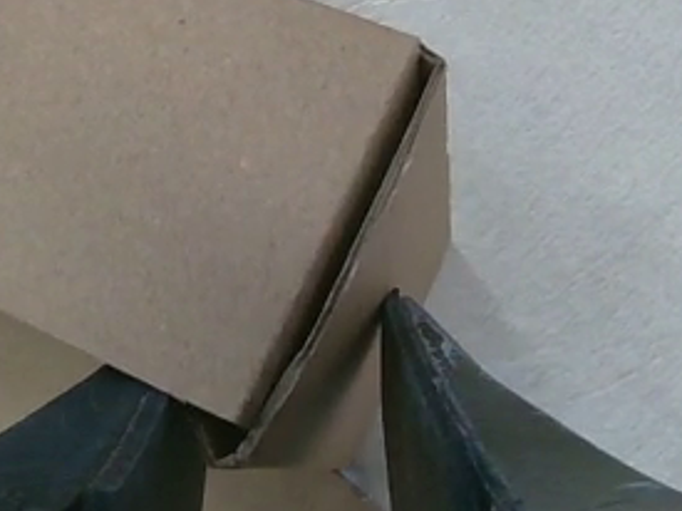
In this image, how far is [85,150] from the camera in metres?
0.11

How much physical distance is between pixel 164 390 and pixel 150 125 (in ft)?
0.10

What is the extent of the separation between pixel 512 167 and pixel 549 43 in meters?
0.03

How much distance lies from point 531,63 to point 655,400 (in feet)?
0.24

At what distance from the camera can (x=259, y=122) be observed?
0.356 ft

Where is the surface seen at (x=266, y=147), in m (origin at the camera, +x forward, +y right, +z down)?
(0.108, -0.008, -0.012)

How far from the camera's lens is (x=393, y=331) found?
5.03 inches

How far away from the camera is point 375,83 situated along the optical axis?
0.360 ft

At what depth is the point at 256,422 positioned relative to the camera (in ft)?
0.35

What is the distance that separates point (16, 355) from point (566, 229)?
116 mm

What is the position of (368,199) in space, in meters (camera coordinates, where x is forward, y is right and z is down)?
(0.112, 0.003, -0.006)

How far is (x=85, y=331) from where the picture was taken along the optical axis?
4.06 inches

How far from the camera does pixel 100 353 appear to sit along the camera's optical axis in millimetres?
103

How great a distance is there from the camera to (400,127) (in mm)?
114

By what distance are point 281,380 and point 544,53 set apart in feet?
0.41

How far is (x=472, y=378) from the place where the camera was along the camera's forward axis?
10.9cm

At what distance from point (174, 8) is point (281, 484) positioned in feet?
0.35

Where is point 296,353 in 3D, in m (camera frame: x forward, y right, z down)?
(0.109, -0.005, 0.011)
